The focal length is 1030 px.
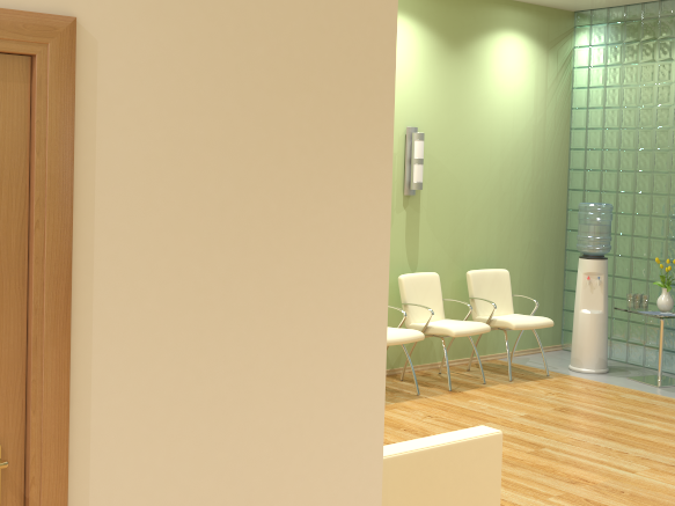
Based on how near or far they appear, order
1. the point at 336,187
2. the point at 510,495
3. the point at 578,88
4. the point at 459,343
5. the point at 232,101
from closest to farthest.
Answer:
1. the point at 232,101
2. the point at 336,187
3. the point at 510,495
4. the point at 459,343
5. the point at 578,88

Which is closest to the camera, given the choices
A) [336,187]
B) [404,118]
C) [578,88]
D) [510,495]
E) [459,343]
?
[336,187]

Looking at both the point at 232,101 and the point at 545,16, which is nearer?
the point at 232,101

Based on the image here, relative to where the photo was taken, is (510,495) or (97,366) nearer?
(97,366)

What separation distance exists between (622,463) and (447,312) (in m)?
3.04

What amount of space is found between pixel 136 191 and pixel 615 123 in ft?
25.8

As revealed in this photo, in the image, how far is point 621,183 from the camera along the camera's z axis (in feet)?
31.7

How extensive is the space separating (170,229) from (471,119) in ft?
22.6

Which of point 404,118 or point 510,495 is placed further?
point 404,118

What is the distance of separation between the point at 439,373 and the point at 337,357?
6049 millimetres

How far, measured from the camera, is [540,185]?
32.5 feet

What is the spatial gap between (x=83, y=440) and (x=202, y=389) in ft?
1.13

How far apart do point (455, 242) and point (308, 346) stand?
6.39 meters

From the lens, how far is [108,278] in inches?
98.8

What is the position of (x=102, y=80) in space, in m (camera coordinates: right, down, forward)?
(-0.56, -0.41, 2.45)

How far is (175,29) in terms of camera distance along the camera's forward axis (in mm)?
2565

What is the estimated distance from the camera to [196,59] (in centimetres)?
261

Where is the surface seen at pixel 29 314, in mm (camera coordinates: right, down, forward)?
(-715, 142, 2389)

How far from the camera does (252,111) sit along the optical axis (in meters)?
2.74

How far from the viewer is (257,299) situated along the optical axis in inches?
110

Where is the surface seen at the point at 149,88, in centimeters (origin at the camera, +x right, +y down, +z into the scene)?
(-47, -41, 253)

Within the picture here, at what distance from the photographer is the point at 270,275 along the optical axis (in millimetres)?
2823

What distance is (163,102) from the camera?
256 cm
